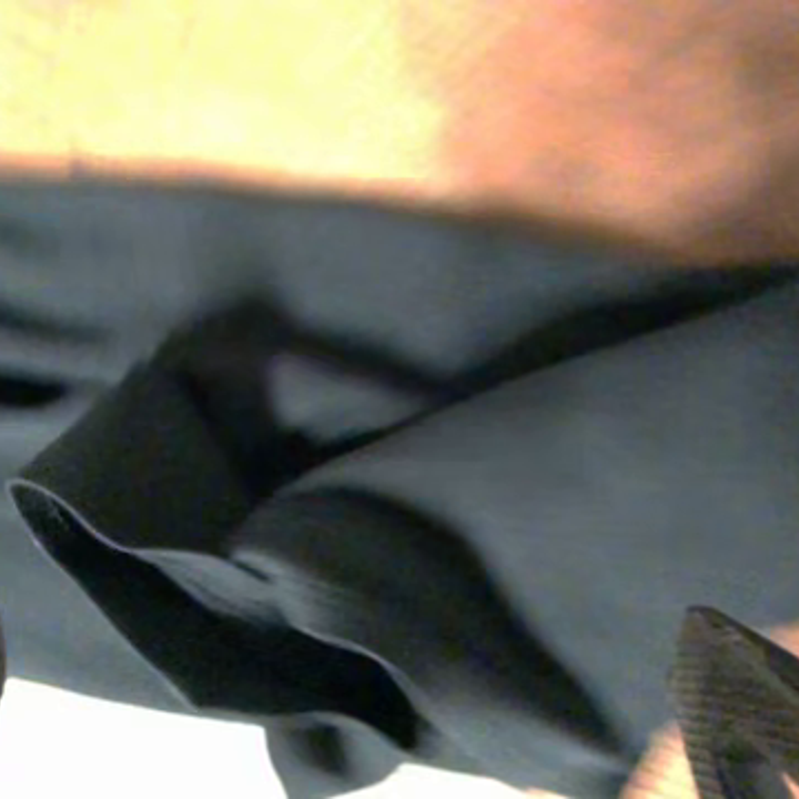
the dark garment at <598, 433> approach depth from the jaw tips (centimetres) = 9
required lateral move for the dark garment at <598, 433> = right
